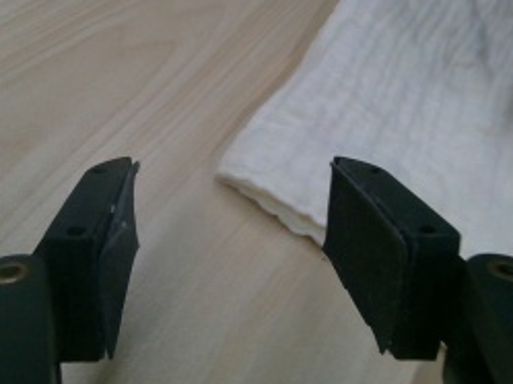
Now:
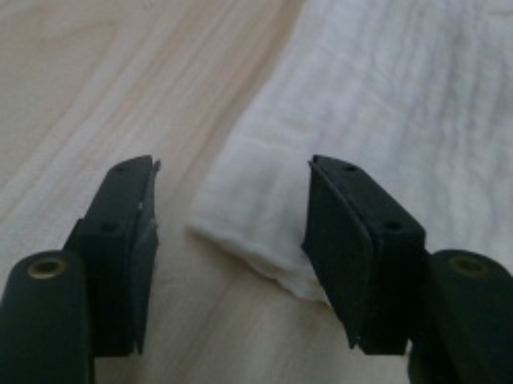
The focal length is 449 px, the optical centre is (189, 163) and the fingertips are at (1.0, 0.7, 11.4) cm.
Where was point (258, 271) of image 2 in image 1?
[264, 207]
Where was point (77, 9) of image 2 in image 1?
[147, 31]
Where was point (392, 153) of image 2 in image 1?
[368, 144]
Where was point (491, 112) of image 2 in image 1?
[449, 129]
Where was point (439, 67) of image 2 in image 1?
[411, 93]
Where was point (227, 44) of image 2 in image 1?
[253, 62]
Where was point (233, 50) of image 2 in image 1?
[257, 66]
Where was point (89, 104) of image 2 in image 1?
[152, 94]
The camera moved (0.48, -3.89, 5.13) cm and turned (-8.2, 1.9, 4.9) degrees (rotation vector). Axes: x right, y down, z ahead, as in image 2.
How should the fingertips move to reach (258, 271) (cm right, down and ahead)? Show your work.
In image 1: (264, 207)
Lens distortion: small
With the camera's turn undone = (264, 207) rotated by (8.2, -1.9, -4.9) degrees = (249, 137)
Disparity in y = 137 - 271 = -134 px
Pixels from centre = 137 - 163 = -26 px
Depth = (focal length * move down - pixels from centre * move ahead) / disparity = (449 * (-3.89) - (-26) * 5.13) / (-134) = (-1746.61 - (-133.38)) / (-134) = -1613.23 / (-134) = 12.0 cm
Right of the camera = (x - centre x) * depth / focal length = (258 - 189) * 12.0 / 449 = 1.8 cm
Down from the camera = (y - centre y) * depth / focal length = (271 - 163) * 12.0 / 449 = 2.9 cm
Offset = (right, down, depth) - fingertips = (1.8, 2.9, 12.0) - (1.0, 0.7, 11.4) = (0.8, 2.2, 0.6) cm
Between the fingers? no
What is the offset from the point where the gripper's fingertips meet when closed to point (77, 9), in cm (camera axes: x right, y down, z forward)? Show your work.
In image 1: (147, 31)
Lens distortion: small
With the camera's turn undone = (147, 31) rotated by (8.2, -1.9, -4.9) degrees = (115, -38)
Disparity in y = -38 - 9 = -47 px
Pixels from centre = -38 - 163 = -201 px
Depth = (focal length * move down - pixels from centre * move ahead) / disparity = (449 * (-3.89) - (-201) * 5.13) / (-47) = (-1746.61 - (-1031.13)) / (-47) = -715.48 / (-47) = 15.2 cm
Right of the camera = (x - centre x) * depth / focal length = (77 - 189) * 15.2 / 449 = -3.8 cm
Down from the camera = (y - centre y) * depth / focal length = (9 - 163) * 15.2 / 449 = -5.2 cm
Offset = (right, down, depth) - fingertips = (-3.8, -5.2, 15.2) - (1.0, 0.7, 11.4) = (-4.8, -5.9, 3.8) cm
Between the fingers? no
